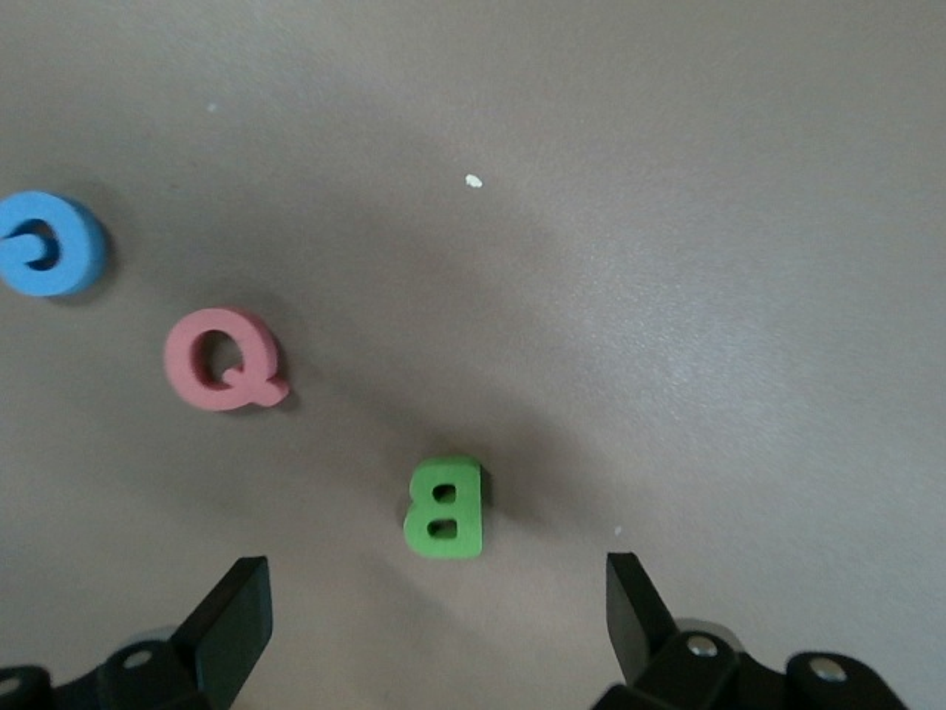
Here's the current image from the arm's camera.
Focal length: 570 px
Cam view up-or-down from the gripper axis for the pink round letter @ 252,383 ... Up
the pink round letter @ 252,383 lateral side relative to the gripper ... Left
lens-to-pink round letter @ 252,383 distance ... 18 cm
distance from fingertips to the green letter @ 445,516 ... 2 cm
